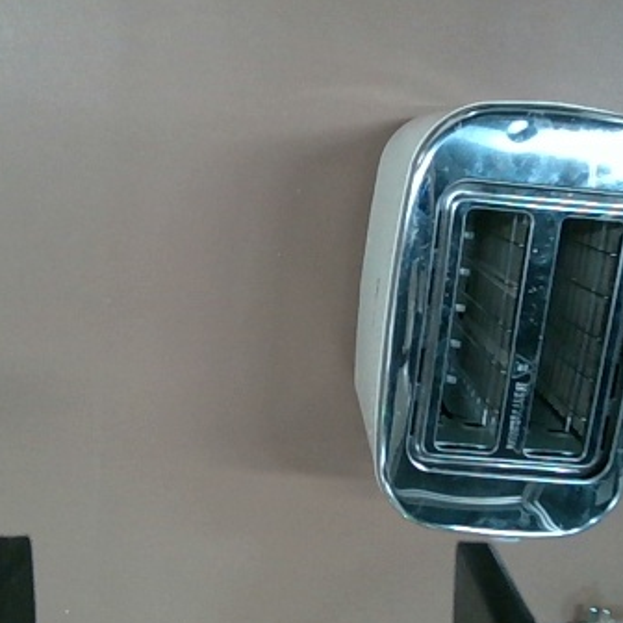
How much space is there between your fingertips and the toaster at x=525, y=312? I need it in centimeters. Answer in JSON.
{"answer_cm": 26.6}
